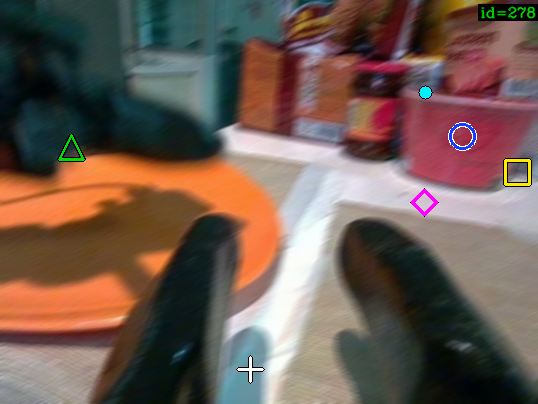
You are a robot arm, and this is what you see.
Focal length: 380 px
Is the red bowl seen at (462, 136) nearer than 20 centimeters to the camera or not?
No

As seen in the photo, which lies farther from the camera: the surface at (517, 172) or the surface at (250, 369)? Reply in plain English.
It would be the surface at (517, 172).

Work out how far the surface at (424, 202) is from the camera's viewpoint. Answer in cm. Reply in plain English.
The camera is 32.3 centimeters from the surface at (424, 202).

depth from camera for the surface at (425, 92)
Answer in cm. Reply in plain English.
36.0 centimeters or so.

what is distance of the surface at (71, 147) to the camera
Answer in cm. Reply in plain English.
About 14.2 centimeters from the camera.

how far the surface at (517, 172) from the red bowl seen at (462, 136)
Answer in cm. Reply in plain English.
It comes to 14.2 centimeters.

